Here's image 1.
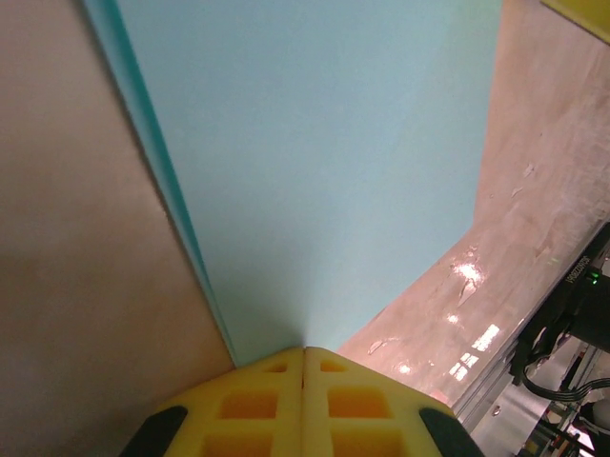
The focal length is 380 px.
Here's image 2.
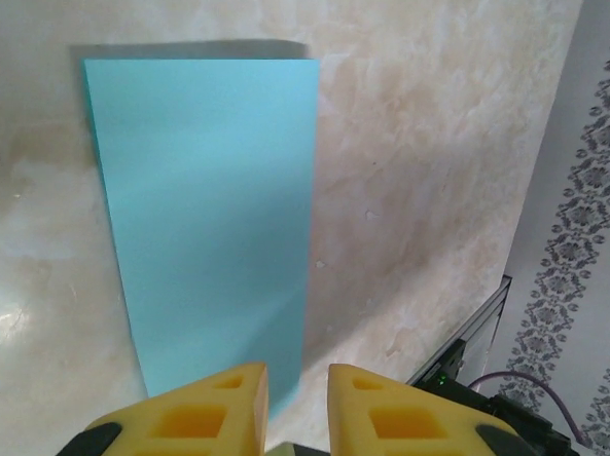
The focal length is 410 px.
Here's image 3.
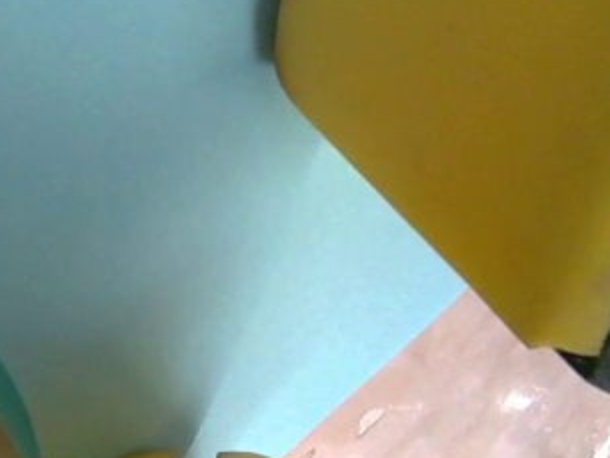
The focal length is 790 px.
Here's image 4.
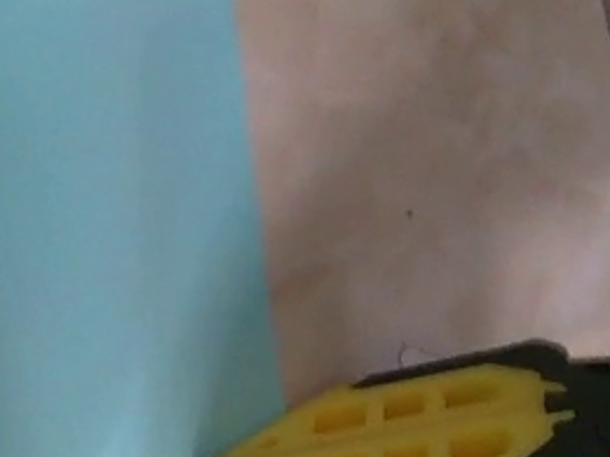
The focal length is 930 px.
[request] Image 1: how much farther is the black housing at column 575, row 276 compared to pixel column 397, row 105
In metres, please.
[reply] Roughly 0.242 m.
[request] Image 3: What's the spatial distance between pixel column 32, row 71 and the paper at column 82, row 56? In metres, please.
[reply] Looks like 0.005 m.
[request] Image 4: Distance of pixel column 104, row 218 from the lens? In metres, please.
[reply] Looks like 0.140 m.
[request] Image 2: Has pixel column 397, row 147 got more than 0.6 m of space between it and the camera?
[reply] Nope
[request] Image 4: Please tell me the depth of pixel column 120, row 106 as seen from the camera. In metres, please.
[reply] Depth: 0.141 m.
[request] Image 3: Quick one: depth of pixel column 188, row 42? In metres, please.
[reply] It's 0.071 m away.
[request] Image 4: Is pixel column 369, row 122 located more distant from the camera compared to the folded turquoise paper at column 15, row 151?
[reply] Yep
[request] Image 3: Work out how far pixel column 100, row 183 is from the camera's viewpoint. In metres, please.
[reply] About 0.070 m.
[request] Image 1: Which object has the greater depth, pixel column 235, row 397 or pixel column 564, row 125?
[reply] Pixel column 564, row 125 is further away.
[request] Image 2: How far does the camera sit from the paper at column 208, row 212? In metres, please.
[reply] The depth is 0.162 m.
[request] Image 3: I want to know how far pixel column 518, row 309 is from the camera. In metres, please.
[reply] Close to 0.066 m.
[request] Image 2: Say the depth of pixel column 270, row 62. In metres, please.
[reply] I'd estimate 0.163 m.
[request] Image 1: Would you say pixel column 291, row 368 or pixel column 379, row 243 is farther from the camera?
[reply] Pixel column 379, row 243 sits farther back.
